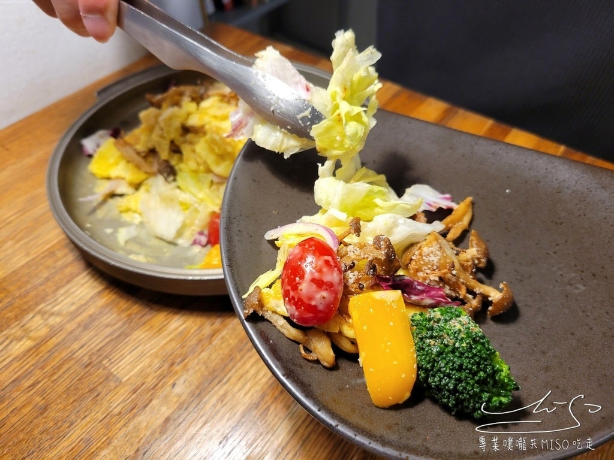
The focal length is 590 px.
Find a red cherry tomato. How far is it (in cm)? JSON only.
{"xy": [312, 283], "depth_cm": 21.4}
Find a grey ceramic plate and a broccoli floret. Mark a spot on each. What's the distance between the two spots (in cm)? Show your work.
Grey ceramic plate: at (101, 226), depth: about 33.8 cm
Broccoli floret: at (459, 363), depth: about 20.6 cm
Offset across the image: about 17.8 cm
Depth offset = 33.8 - 20.6 = 13.2 cm
Total distance = sqrt(offset across the image^2 + depth offset^2) = sqrt(17.8^2 + 13.2^2) = 22.2 cm
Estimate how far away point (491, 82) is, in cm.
41.9
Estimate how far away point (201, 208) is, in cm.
35.0
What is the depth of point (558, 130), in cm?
41.0
